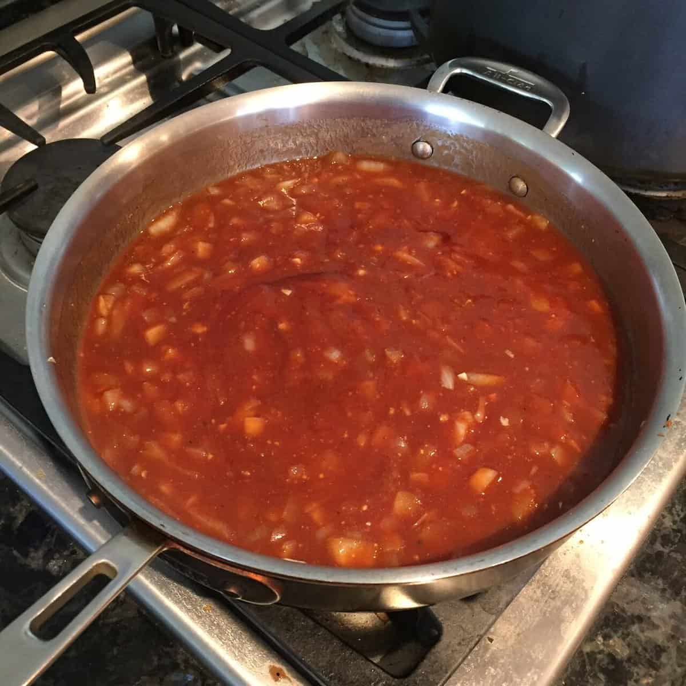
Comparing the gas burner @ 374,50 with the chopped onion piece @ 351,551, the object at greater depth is the gas burner.
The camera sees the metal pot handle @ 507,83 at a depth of 67.0 centimeters.
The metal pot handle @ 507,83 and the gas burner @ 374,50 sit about 19.1 centimeters from each other.
